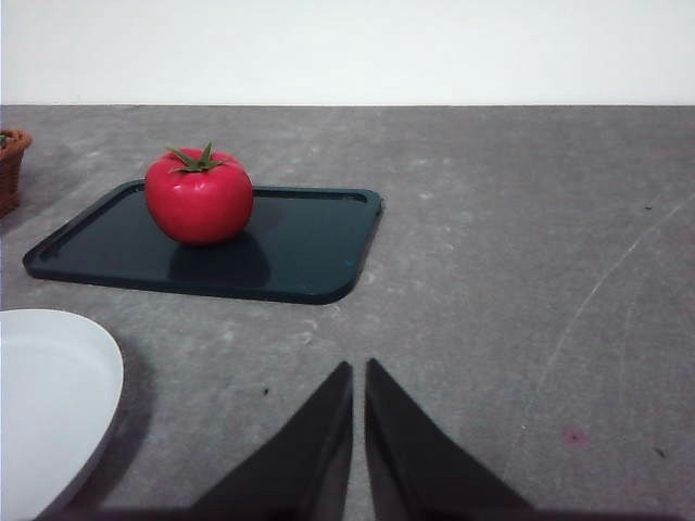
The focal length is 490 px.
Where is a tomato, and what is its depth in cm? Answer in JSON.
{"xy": [199, 190], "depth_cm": 36.0}
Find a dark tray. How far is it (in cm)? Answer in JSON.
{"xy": [300, 250], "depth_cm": 38.3}
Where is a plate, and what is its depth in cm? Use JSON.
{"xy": [61, 358], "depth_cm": 29.4}
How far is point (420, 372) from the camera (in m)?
0.276
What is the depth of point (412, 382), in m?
0.271
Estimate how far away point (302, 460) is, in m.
0.078
